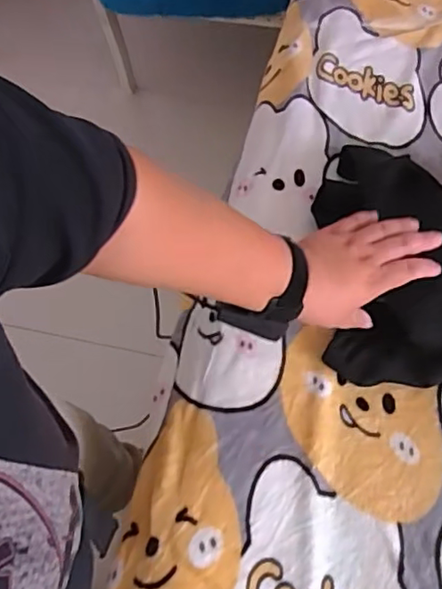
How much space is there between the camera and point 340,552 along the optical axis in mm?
612

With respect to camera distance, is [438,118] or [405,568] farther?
[438,118]

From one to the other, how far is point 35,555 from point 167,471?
1.283 ft

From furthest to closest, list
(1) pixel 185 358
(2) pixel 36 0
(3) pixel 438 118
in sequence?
(2) pixel 36 0 > (3) pixel 438 118 > (1) pixel 185 358

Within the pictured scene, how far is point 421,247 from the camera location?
1.857ft

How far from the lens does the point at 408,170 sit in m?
0.69

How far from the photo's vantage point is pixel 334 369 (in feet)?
2.21

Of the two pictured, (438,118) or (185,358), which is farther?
(438,118)

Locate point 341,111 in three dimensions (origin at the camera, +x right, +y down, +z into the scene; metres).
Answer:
(0.172, -0.259, 0.810)

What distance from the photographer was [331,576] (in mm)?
604

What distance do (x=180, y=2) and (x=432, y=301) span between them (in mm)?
1026

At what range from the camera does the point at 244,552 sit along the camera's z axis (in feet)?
2.01

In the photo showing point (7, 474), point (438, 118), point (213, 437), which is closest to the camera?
point (7, 474)

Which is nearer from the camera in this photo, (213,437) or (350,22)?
(213,437)

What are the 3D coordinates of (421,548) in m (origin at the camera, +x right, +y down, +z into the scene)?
(0.199, 0.248, 0.598)

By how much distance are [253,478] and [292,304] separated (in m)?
0.22

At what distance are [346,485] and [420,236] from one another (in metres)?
0.27

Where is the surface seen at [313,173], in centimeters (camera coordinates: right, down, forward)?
(12.4, -16.3, 77.5)

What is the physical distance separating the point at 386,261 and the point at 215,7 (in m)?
1.00

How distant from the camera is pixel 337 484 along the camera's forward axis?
2.094 ft

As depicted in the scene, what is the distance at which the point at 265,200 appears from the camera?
30.64 inches

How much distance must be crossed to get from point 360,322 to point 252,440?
0.582ft

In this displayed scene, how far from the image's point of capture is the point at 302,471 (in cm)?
63.6
